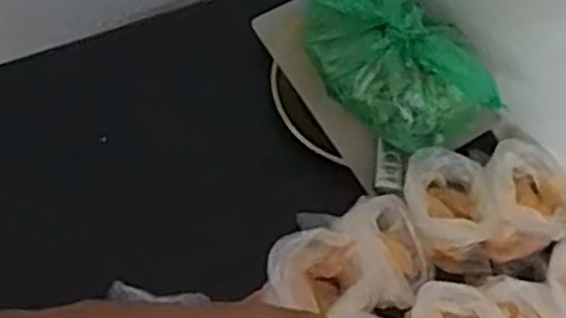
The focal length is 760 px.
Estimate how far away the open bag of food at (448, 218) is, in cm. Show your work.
Endpoints: (434, 146), (463, 274)
True size ≈ 13.0 cm
Size in the image = √((463 - 434)² + (274 - 146)²) = 131 px
Depth = focal length · true size / size in the image = 760 · 13.0 / 131 = 75.4 cm
